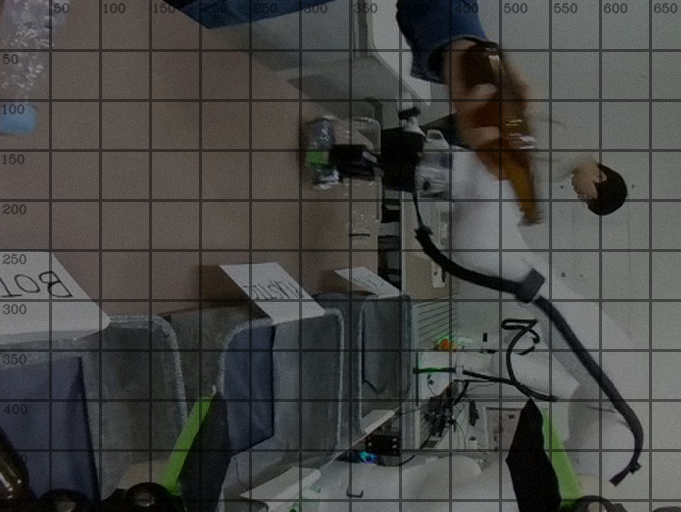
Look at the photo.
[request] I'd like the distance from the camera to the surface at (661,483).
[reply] Around 2.600 meters.
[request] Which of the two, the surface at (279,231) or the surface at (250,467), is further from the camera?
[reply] The surface at (279,231).
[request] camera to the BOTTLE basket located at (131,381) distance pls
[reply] Around 0.446 meters.
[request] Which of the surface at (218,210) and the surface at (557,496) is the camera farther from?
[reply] The surface at (218,210).
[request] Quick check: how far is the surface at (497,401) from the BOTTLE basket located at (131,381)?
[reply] Around 2.411 meters.
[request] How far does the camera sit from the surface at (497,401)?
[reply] Around 2.550 meters.
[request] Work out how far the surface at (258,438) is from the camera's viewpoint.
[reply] Around 0.696 meters.
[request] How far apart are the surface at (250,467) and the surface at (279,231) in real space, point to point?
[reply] Around 0.338 meters.
